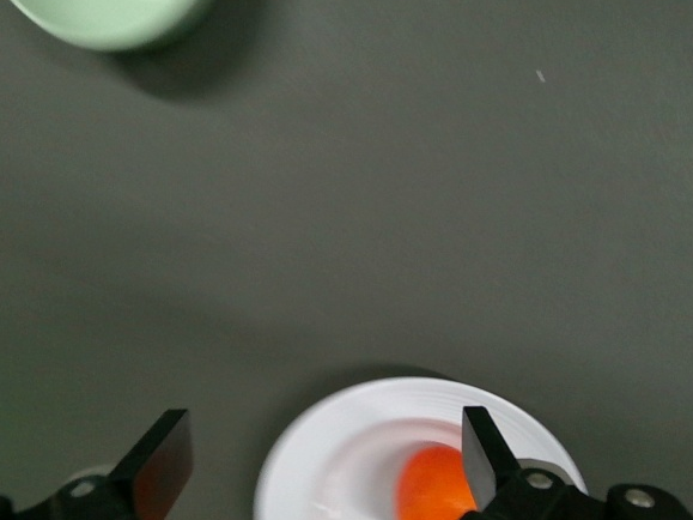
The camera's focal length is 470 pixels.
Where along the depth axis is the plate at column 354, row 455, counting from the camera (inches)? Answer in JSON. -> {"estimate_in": 12.7}
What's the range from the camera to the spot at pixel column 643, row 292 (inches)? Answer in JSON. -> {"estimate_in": 11.6}
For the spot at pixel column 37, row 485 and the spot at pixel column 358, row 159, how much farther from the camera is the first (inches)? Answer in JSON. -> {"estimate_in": 2.9}
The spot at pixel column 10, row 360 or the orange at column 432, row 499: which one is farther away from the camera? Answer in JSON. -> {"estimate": "spot at pixel column 10, row 360"}
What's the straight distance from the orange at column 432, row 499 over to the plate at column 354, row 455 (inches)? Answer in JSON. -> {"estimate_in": 2.6}
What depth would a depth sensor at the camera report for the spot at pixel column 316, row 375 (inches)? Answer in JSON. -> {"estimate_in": 13.1}
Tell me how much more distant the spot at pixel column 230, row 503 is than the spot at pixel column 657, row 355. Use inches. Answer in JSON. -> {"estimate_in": 2.4}
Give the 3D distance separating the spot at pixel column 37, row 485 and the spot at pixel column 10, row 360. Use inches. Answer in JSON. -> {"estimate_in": 4.2}
